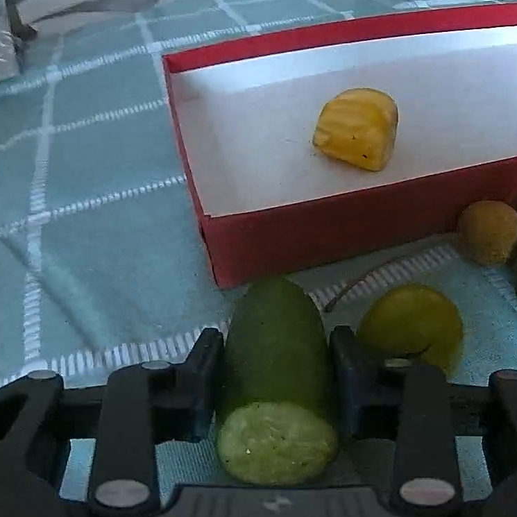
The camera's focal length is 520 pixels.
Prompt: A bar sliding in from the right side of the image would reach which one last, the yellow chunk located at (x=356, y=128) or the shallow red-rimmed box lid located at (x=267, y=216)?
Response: the shallow red-rimmed box lid

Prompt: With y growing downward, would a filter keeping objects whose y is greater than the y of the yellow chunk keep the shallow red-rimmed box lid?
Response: yes

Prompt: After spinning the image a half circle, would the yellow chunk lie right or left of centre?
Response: left

